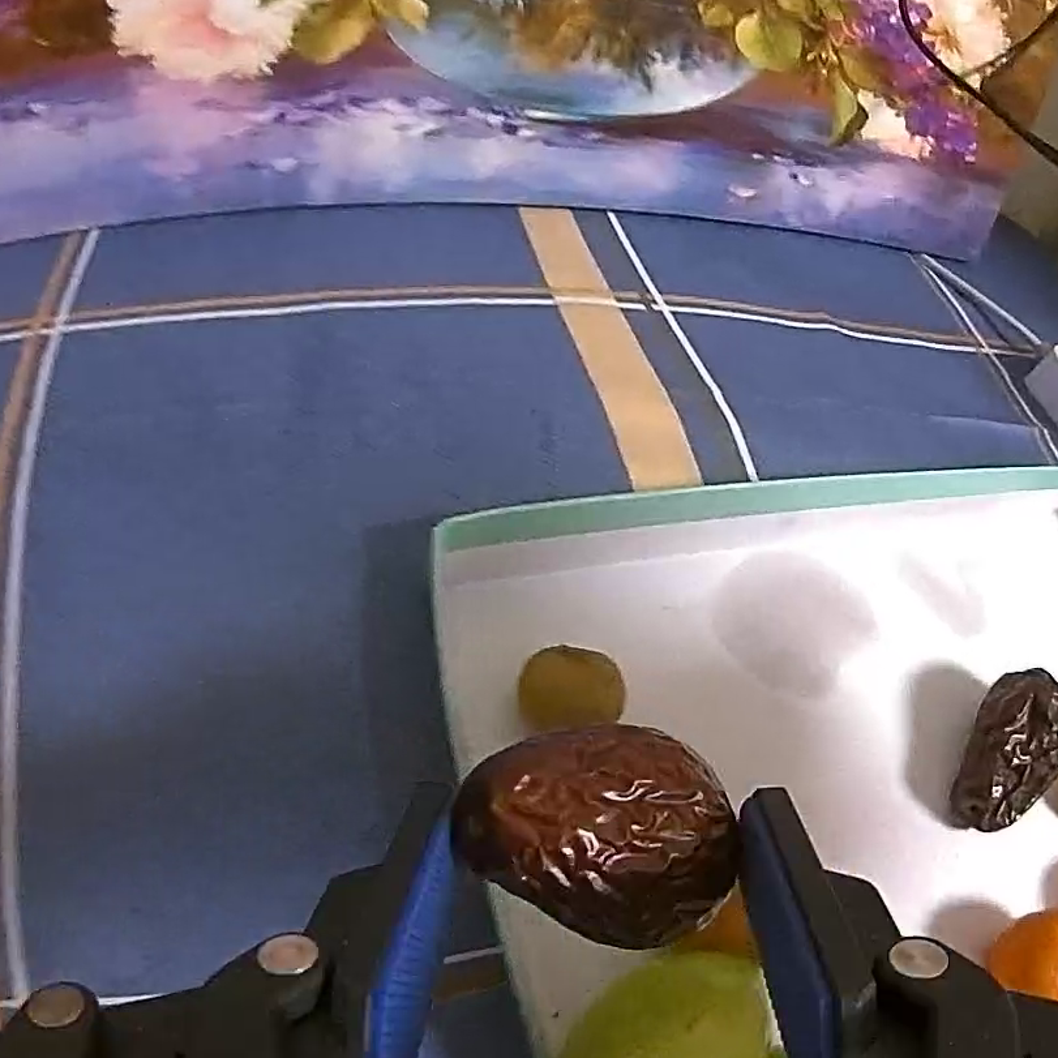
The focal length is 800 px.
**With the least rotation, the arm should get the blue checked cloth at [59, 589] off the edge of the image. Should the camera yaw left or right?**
Right

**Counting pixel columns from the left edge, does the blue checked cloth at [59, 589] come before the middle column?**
Yes

